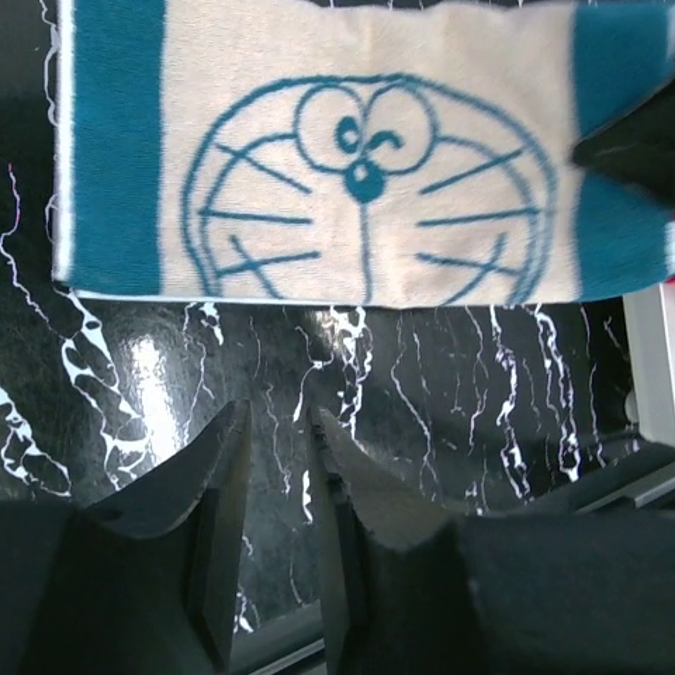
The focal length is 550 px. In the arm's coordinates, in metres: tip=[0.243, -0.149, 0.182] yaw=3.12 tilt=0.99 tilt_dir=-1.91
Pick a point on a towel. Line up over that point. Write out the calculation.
Towel: at (262, 151)
Where the gripper would land: (146, 389)
Gap right in the picture ≈ 0.055 m
Gap up in the picture ≈ 0.135 m
Picture right, in the arm's axes = (cos(yaw), sin(yaw)) = (cos(3.12), sin(3.12)) = (-1.000, 0.022)
Picture up, in the arm's axes = (-sin(yaw), cos(yaw)) = (-0.022, -1.000)
Move = gap right × picture right + gap up × picture up = 0.055 × (-1.000, 0.022) + 0.135 × (-0.022, -1.000) = (-0.058, -0.134) m
Target = tip + move = (0.243, -0.149) + (-0.058, -0.134) = (0.185, -0.283) m
Length of the move = √((-0.058)² + (-0.134)²) = 0.146 m
Lined up already (within 0.02 m)? 0.146 ≥ 0.02, so no
